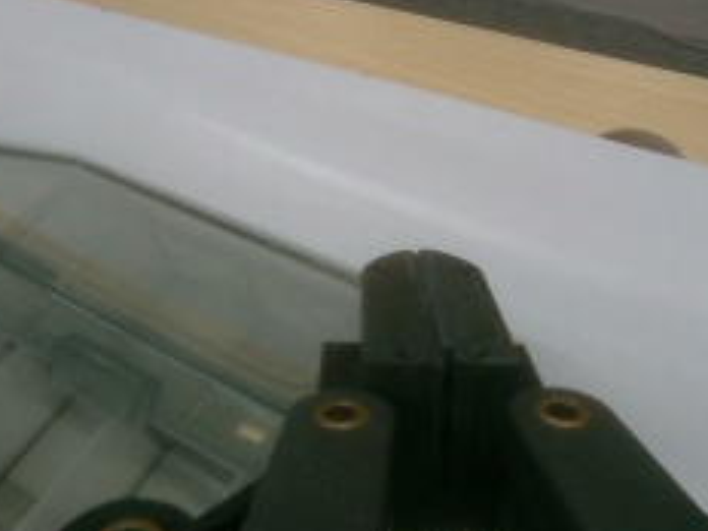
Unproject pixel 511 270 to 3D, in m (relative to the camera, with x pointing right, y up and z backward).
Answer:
(0.068, -0.002, -0.289)

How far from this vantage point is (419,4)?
163.3 cm

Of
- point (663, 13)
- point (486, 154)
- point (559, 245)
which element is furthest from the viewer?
point (663, 13)

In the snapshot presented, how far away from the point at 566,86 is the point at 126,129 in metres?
0.26

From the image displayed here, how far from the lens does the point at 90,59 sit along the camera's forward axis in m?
0.41

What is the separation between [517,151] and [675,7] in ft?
5.00

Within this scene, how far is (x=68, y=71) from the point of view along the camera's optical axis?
40.4cm

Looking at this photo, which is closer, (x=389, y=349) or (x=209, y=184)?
(x=389, y=349)

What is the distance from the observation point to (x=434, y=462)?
7.8 cm

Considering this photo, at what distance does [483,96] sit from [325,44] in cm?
11.5

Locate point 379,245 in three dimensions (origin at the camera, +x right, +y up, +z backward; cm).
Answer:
(1.2, 0.9, -30.2)

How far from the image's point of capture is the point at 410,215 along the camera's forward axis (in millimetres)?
312

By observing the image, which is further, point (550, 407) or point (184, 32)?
point (184, 32)

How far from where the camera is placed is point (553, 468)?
6.0cm

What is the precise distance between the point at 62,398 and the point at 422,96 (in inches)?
9.24

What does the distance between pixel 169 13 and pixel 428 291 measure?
1.475 feet

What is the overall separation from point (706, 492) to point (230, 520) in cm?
21.6

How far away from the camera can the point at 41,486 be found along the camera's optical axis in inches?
9.51

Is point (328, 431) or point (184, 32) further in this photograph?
point (184, 32)

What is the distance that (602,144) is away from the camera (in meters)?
0.33

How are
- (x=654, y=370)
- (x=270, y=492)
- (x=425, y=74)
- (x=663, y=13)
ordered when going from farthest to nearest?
1. (x=663, y=13)
2. (x=425, y=74)
3. (x=654, y=370)
4. (x=270, y=492)

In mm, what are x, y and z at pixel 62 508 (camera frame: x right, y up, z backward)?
(-89, -74, -202)

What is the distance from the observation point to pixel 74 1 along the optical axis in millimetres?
456
